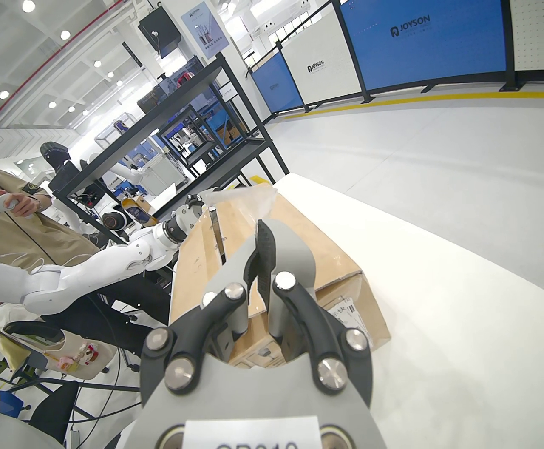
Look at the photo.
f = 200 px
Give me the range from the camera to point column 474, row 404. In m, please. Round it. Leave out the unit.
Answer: 0.17
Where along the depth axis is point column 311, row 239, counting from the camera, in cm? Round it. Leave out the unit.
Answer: 23
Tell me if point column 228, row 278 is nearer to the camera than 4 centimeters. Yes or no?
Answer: no
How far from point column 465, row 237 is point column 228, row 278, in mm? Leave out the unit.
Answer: 1153
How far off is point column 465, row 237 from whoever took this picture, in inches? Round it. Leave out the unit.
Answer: 33
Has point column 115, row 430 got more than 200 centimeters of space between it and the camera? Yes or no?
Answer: no
